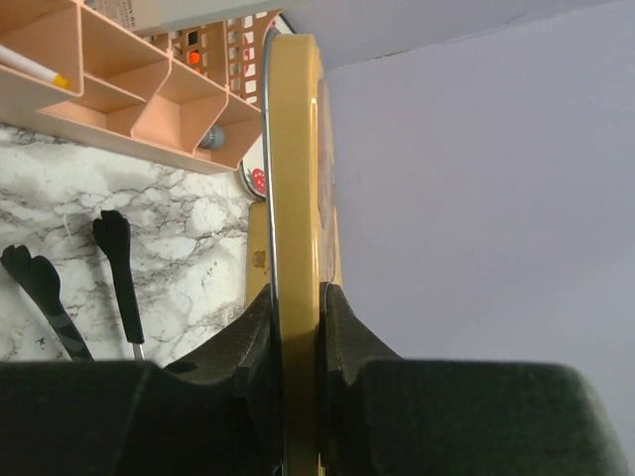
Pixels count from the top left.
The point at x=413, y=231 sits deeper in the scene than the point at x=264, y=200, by 21.2 centimetres.
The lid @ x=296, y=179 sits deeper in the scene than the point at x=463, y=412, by 5.9 centimetres.
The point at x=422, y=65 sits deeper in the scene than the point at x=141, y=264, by 43.6 centimetres.
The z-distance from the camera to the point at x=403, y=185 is 82.9 centimetres.
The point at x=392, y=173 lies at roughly 84.0 centimetres from the camera.
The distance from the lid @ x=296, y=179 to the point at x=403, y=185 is 76.8 centimetres.
